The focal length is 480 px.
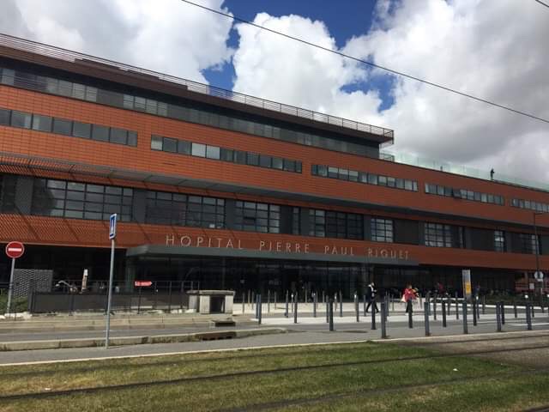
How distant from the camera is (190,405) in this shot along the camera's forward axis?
616 centimetres

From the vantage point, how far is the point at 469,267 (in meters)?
54.9

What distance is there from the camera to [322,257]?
38594 mm

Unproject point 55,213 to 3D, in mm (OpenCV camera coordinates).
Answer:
(-14703, 489, 32031)

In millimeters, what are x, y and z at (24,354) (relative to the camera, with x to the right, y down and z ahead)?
(-5429, 3213, 10367)

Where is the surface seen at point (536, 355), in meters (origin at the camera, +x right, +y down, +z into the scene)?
(5.83, 3.33, 10.62)

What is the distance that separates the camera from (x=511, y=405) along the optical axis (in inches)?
250

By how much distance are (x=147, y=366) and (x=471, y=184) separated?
54.2 m

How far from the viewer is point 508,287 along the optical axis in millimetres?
59250

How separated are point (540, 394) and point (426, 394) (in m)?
1.69

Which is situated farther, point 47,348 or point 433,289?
point 433,289

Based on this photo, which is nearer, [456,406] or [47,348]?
[456,406]

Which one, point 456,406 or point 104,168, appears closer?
point 456,406

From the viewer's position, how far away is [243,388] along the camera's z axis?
23.2ft

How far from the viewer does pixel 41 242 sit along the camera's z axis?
31047 mm

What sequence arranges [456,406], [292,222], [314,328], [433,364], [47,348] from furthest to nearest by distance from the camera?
[292,222], [314,328], [47,348], [433,364], [456,406]

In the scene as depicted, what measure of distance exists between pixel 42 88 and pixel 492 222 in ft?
163

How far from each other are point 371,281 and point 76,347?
116 feet

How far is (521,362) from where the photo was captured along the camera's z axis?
967 cm

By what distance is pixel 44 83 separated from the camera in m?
35.5

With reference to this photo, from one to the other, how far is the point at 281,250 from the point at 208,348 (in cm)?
2881

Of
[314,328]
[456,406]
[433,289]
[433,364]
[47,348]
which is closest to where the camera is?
[456,406]

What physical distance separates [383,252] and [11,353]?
39.8 metres
